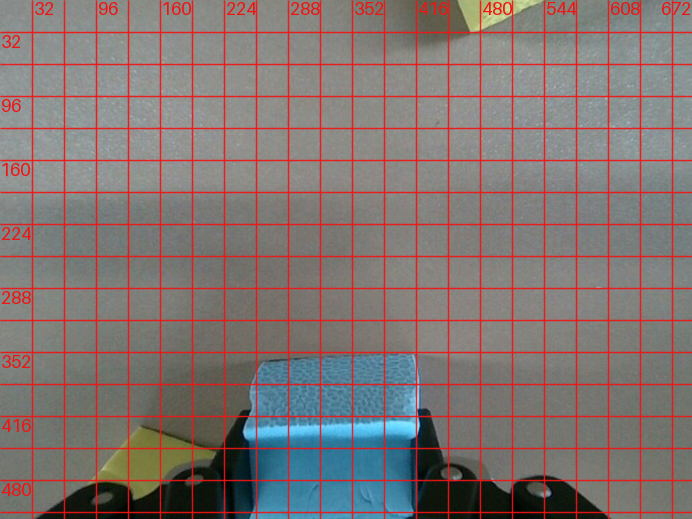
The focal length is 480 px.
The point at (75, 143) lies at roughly 0.182 m from the camera.
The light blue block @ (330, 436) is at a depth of 0.133 m.
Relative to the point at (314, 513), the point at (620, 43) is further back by 0.028 m.
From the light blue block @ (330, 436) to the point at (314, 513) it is 0.022 m.
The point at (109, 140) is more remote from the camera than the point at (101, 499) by 0.074 m.
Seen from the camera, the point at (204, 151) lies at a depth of 0.179 m.
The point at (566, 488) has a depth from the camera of 0.105 m.
